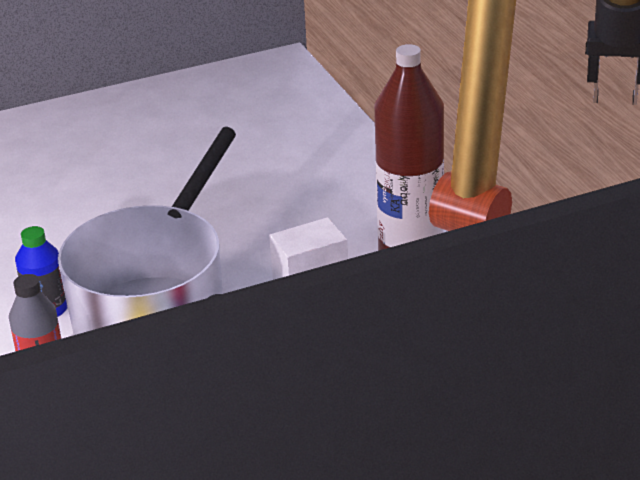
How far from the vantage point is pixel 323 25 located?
4642mm

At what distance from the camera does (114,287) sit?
77.48 inches

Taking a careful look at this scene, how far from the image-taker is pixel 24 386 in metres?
1.03

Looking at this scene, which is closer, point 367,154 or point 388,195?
point 388,195

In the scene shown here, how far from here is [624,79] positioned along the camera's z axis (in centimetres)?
426.6

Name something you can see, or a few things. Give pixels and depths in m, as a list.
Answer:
- bottle (42,265): 1.876 m

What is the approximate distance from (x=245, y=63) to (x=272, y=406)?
142.2 cm

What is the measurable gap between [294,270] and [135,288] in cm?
22.7

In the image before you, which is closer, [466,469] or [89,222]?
[466,469]

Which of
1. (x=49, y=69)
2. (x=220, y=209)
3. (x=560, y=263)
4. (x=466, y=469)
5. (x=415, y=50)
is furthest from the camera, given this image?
(x=49, y=69)

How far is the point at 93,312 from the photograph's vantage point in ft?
5.88

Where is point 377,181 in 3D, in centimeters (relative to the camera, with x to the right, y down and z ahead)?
(7.5, -7.6, 192.2)

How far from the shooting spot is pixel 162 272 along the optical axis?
1978mm

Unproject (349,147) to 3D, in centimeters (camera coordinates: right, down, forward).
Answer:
(4.5, -14.0, 224.7)

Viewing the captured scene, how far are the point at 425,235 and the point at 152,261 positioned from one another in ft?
1.19

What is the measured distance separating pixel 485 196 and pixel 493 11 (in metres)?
0.23

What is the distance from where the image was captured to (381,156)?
188.6 centimetres

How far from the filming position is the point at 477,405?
122.3 centimetres
